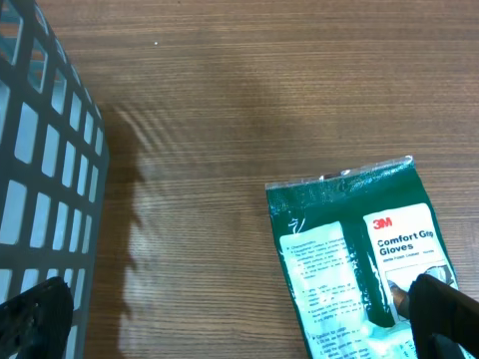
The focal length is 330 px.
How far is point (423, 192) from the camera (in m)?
0.271
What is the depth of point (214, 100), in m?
0.310
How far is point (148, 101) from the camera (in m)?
0.310
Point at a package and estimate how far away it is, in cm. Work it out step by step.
Pixel: (358, 237)
Endpoints: (287, 281), (445, 250)
Size in pixels = sqrt((445 - 287)^2 + (281 - 250)^2) = 161 px
Actual size ≈ 12.9 cm
Depth = focal length * actual size / size in pixels = 330 * 12.9 / 161 = 26.4 cm
